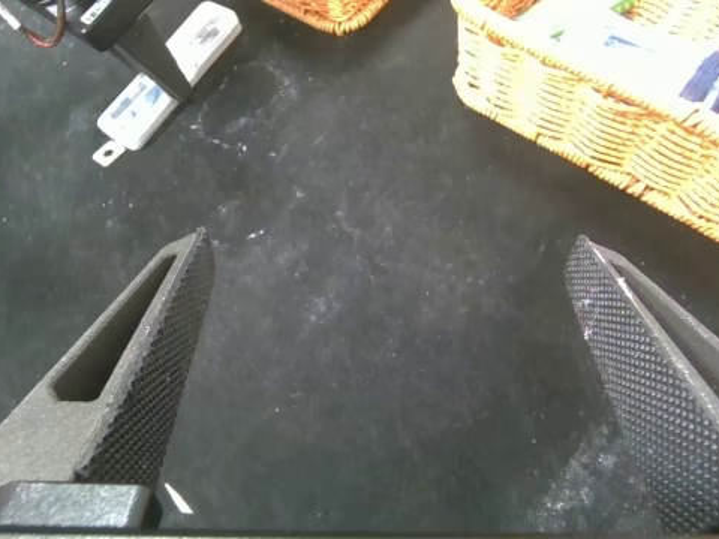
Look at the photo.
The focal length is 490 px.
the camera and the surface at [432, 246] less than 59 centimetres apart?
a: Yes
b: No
a: Yes
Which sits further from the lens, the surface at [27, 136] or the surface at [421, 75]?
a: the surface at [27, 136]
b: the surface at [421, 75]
a: the surface at [27, 136]
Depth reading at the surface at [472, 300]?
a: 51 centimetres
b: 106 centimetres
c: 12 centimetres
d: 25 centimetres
d: 25 centimetres
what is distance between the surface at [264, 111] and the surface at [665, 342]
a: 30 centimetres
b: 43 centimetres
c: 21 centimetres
a: 30 centimetres
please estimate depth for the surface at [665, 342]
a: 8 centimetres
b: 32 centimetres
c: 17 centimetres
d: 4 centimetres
a: 8 centimetres
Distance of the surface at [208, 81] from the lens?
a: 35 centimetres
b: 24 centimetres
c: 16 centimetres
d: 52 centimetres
a: 35 centimetres
